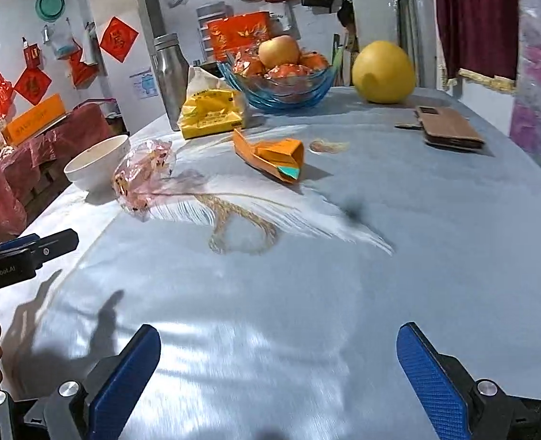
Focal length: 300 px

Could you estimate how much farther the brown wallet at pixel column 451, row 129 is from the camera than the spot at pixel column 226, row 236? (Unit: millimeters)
89 millimetres
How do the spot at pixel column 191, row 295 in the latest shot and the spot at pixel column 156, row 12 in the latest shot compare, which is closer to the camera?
the spot at pixel column 191, row 295 in the latest shot
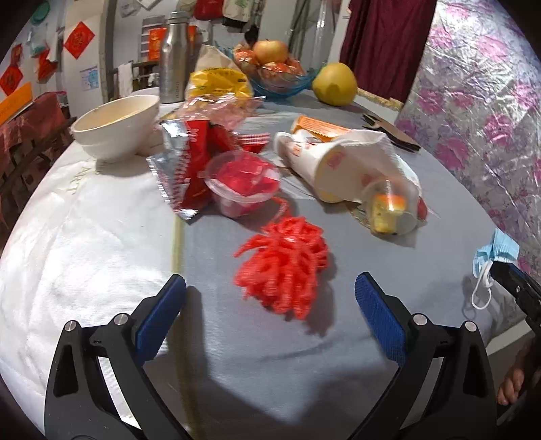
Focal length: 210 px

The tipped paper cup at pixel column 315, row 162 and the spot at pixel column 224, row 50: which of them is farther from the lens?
the spot at pixel column 224, row 50
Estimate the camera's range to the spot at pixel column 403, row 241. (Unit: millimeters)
169 millimetres
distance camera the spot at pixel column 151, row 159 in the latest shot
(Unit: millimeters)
156 millimetres
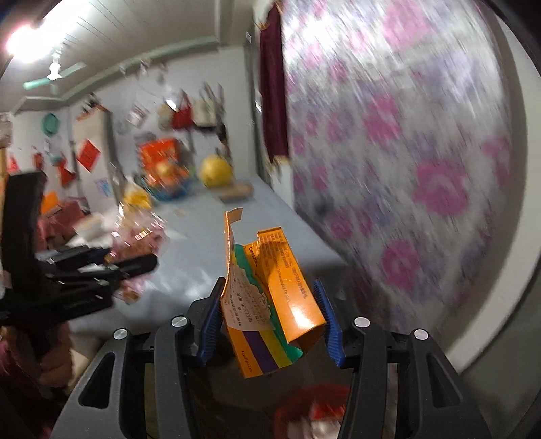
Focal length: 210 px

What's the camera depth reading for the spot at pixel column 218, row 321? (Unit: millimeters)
97 millimetres
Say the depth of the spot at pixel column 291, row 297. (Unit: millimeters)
104 millimetres
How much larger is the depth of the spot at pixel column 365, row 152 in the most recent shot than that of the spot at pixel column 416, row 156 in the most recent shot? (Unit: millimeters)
143 millimetres
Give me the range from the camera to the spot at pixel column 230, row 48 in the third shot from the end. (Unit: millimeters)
1895 millimetres
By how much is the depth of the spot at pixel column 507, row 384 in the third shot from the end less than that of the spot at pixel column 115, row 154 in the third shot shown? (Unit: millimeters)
2081 millimetres
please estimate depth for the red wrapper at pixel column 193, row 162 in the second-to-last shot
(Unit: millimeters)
136 millimetres
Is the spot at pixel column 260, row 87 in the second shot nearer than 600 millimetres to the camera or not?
yes
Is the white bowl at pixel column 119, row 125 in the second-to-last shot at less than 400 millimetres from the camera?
yes
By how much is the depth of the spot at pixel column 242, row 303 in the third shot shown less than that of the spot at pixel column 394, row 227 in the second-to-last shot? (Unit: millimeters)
48 millimetres
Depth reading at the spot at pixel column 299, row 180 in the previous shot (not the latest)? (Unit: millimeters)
209 millimetres
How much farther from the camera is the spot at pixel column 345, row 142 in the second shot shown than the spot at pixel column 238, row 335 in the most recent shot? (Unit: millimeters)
49 millimetres
